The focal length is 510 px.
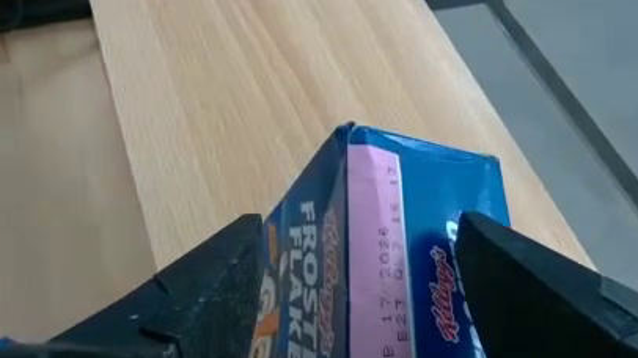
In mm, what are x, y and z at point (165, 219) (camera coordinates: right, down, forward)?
(-67, 17, 226)

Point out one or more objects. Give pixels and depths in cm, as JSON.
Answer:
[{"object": "shelf", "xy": [250, 18], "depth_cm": 28.9}]

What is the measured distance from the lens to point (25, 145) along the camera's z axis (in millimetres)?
387

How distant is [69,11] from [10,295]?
0.246m

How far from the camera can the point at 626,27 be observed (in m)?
1.869

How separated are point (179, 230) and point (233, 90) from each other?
0.263ft

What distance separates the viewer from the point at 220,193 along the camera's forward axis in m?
0.236

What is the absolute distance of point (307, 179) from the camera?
0.125 metres

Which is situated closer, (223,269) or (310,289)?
(223,269)

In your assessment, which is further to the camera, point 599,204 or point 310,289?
point 599,204

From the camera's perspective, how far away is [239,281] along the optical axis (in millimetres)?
85

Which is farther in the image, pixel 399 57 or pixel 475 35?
pixel 475 35

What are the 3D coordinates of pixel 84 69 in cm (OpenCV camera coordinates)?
(-19.8, -9.2, 42.6)

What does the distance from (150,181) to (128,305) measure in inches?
6.88

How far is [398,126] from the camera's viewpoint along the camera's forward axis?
26.9 centimetres

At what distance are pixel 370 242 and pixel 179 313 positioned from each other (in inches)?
1.83

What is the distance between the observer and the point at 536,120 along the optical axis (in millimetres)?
1580

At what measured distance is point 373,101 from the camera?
27.5 cm
